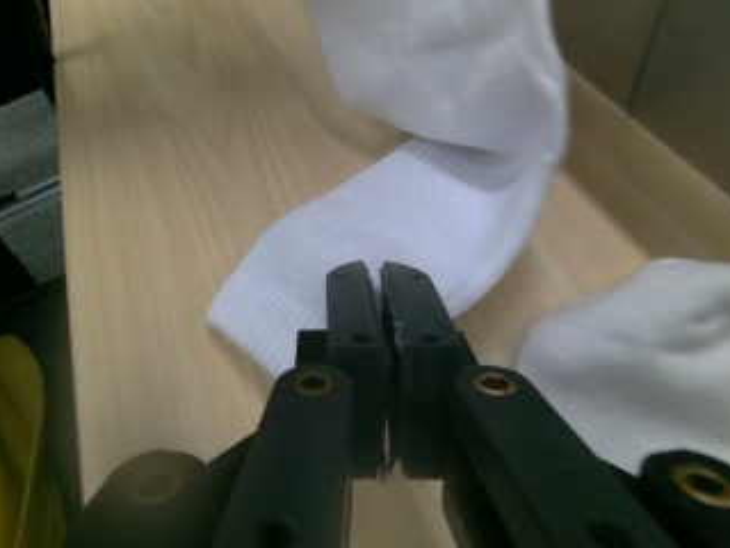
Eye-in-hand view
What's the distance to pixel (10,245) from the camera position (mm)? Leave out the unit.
1049
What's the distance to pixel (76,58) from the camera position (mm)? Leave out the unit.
254
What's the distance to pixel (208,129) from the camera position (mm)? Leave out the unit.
208
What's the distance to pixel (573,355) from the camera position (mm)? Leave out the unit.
111
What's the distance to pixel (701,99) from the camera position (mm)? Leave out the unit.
147
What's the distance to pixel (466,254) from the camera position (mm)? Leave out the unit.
145
